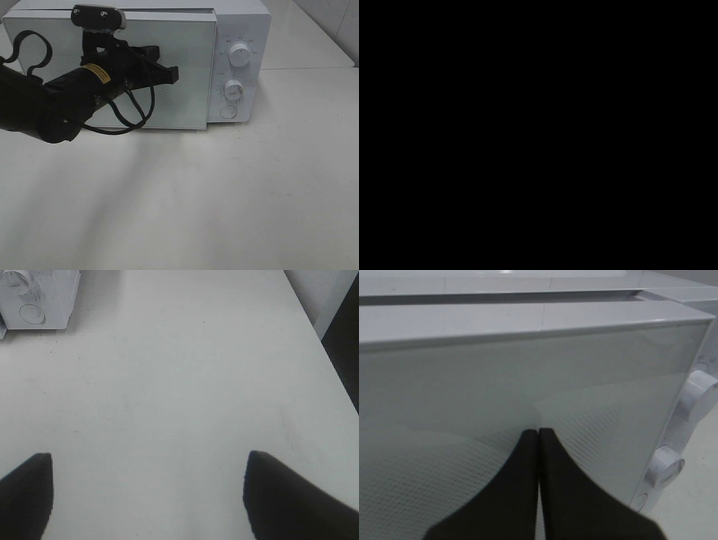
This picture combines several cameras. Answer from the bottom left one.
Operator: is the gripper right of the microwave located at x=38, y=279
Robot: yes
